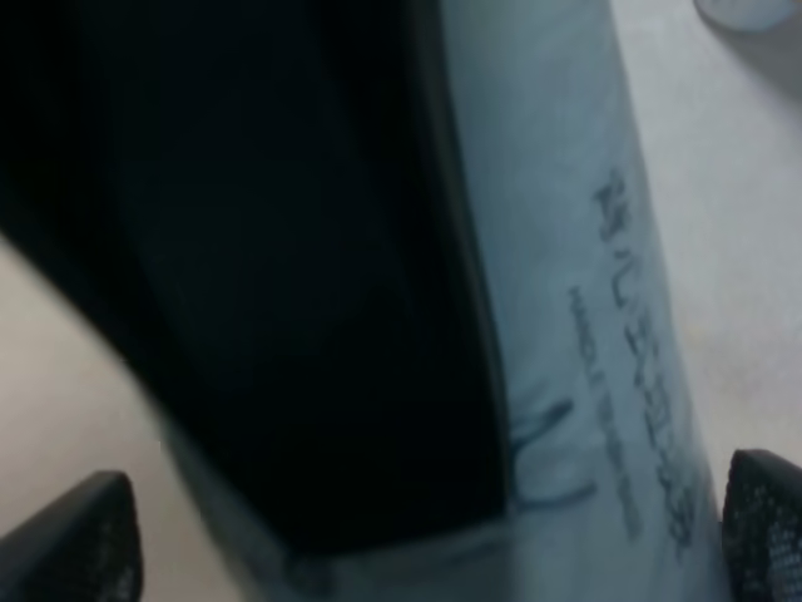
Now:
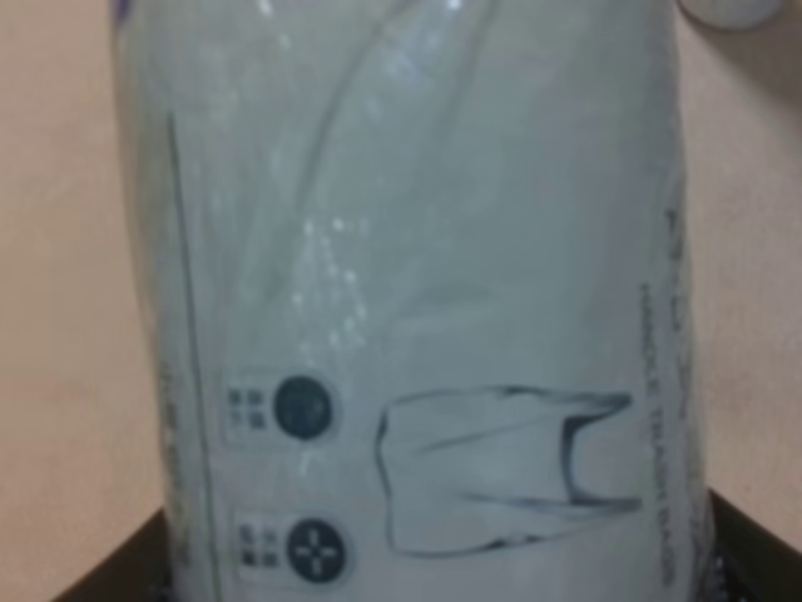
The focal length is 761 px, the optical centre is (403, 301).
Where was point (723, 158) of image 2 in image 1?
[742, 154]
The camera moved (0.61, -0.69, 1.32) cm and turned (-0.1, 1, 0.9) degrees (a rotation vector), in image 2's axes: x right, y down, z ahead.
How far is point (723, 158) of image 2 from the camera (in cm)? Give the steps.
Same point in image 1: (742, 154)
Lens distortion: small
Corrected for the turn = (742, 154) rotated by (0.1, -1, -0.9) degrees = (724, 149)
Parallax in y = 149 - 158 = -9 px, too small to triangulate
Estimated depth ≈ 35.8 cm
